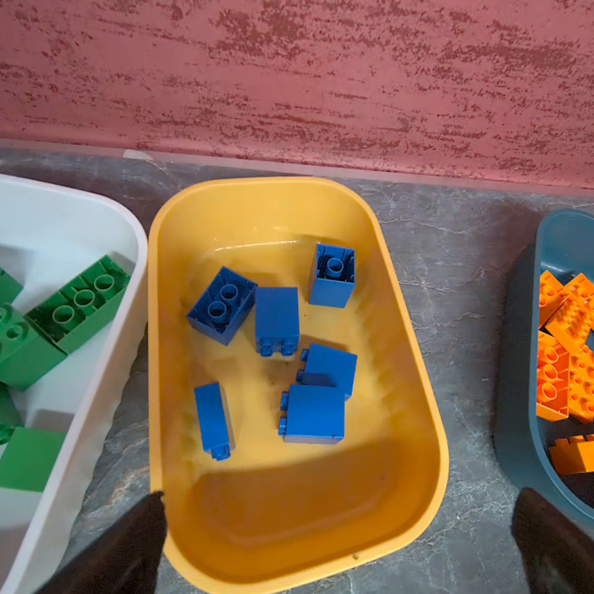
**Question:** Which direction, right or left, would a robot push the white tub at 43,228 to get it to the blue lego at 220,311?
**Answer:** Right.

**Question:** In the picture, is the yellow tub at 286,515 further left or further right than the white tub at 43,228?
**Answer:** Right.

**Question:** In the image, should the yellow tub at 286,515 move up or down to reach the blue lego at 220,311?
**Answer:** Up.

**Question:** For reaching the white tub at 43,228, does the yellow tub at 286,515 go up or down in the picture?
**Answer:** Up.

